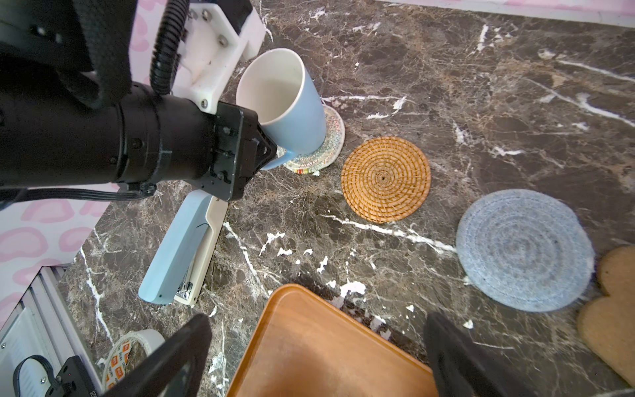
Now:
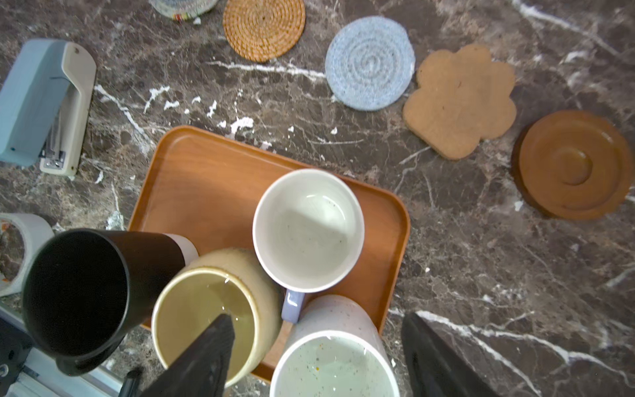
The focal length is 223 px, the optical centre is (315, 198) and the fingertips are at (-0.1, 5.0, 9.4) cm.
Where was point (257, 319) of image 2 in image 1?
out of view
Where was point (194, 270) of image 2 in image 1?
out of view
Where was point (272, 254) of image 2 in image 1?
out of view
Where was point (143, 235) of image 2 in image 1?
out of view
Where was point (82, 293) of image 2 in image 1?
out of view
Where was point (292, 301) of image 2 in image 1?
out of view
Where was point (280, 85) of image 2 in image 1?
[398, 252]
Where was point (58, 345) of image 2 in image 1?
out of view
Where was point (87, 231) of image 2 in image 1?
out of view
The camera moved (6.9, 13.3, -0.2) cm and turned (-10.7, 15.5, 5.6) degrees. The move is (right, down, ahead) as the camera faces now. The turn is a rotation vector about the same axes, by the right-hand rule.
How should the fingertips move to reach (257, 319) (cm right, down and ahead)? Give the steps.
Match in image 1: out of view, so can't triangulate
Depth by eye: about 16.9 cm
Right of the camera: about -4.4 cm
Down from the camera: about 8.6 cm
Offset = (right, down, depth) - fingertips = (-4.4, 8.6, 16.9) - (-0.1, 5.0, 9.4) = (-4.3, 3.6, 7.5) cm
Between the fingers? no
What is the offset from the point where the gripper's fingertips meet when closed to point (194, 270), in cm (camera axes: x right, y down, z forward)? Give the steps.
Match in image 1: out of view, so can't triangulate
Depth by eye: about 17.2 cm
Right of the camera: about -9.3 cm
Down from the camera: about 5.2 cm
Offset = (right, down, depth) - fingertips = (-9.3, 5.2, 17.2) - (-0.1, 5.0, 9.4) = (-9.2, 0.2, 7.8) cm
Between the fingers? no
